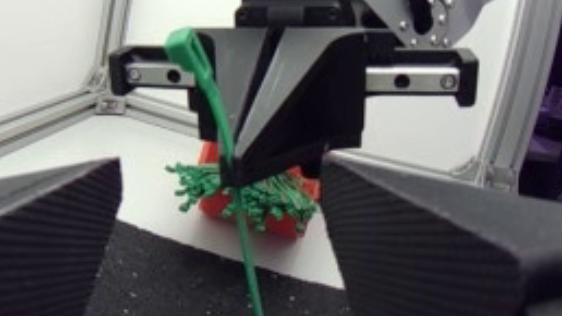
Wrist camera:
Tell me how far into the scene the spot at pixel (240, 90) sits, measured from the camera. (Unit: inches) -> 6.2 inches
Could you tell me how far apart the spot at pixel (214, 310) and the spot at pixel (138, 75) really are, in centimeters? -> 27.6 centimeters
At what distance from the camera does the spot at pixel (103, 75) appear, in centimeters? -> 85.2 centimeters
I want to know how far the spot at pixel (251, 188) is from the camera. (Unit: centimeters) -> 48.8 centimeters
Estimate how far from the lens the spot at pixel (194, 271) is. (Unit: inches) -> 18.9 inches
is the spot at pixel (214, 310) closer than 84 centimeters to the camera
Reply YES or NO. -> YES
